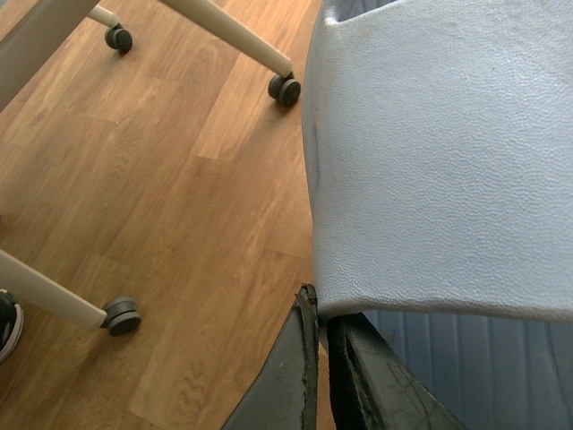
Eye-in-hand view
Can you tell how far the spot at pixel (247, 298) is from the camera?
21.9 in
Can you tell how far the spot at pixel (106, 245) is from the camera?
26.6 in
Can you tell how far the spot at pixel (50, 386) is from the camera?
23.4 in
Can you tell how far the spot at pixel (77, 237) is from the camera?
27.6 in
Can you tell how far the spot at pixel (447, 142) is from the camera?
2.8 in
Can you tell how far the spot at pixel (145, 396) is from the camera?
21.3 in
